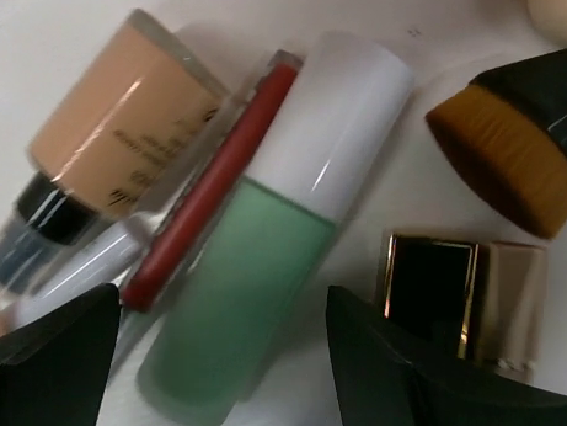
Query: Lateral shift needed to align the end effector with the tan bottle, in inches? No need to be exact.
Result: left by 1 inch
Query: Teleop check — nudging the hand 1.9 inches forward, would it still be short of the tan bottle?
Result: no
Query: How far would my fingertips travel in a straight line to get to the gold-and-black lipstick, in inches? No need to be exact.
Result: 3 inches
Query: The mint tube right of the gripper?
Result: yes
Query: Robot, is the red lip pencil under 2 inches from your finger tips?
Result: yes
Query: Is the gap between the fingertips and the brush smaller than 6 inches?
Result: yes
